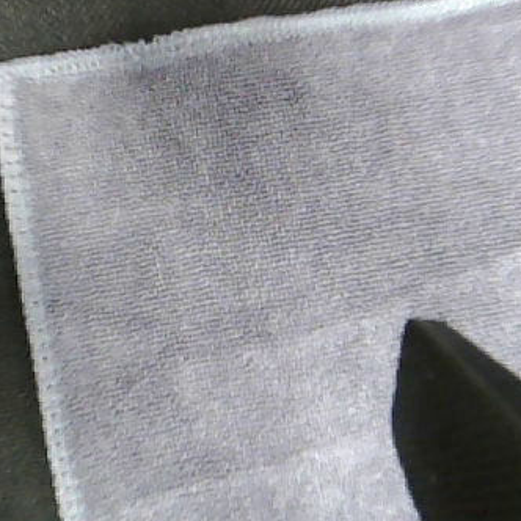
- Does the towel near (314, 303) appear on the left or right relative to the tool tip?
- Right
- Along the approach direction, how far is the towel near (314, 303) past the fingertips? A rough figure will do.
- 7 centimetres
